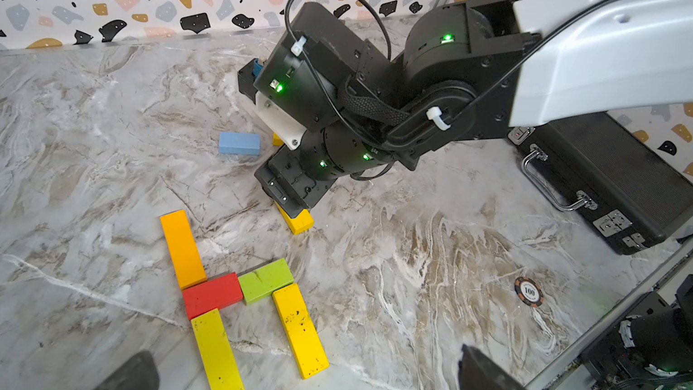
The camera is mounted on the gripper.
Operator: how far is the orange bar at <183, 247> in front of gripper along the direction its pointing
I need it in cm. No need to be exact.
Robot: 23 cm
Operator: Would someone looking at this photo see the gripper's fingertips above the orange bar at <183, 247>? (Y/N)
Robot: N
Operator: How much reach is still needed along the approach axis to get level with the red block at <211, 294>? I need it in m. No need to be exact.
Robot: 0.19 m
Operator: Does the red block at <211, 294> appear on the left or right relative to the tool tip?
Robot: left
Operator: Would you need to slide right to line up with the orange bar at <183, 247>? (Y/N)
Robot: N
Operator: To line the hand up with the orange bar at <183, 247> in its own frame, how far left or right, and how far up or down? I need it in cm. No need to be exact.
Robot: 14 cm left, then 13 cm down
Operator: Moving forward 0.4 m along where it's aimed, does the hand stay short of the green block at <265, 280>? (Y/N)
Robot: N
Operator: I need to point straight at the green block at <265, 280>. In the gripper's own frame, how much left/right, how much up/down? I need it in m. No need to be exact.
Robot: 0.05 m left, then 0.16 m down
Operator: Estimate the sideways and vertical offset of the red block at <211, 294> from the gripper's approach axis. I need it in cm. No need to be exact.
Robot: 10 cm left, then 16 cm down
